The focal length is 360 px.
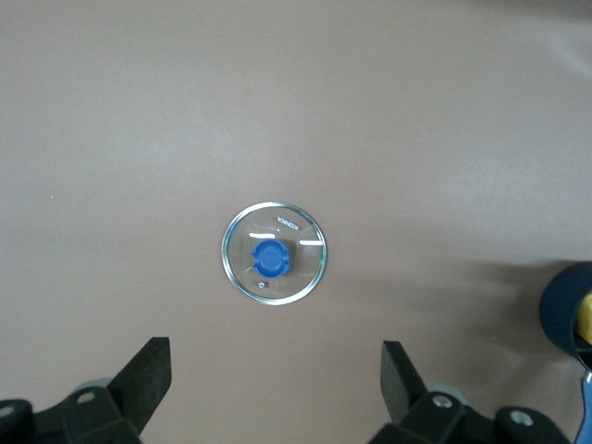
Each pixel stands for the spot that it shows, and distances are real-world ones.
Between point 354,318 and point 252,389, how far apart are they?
21.9 centimetres

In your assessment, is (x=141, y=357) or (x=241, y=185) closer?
(x=141, y=357)

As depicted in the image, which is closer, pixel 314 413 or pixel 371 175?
pixel 371 175

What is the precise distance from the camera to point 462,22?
55.1 centimetres

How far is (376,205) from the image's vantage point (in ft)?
1.915

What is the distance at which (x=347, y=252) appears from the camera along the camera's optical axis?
593mm

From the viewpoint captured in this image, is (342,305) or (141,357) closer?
(141,357)

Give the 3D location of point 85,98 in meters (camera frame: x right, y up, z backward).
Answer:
(-0.352, 0.210, -0.586)

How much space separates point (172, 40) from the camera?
571 mm

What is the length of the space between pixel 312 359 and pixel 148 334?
0.943ft

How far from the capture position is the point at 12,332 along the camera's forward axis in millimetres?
630

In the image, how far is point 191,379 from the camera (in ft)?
2.052

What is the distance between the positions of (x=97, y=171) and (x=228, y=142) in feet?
0.744

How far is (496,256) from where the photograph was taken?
58.4 cm

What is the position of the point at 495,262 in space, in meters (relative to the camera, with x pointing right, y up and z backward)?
(0.322, -0.059, -0.584)

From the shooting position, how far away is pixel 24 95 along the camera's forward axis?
0.589 meters

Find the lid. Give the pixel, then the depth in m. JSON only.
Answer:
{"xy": [301, 268], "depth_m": 0.598}

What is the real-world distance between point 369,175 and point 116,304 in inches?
19.09
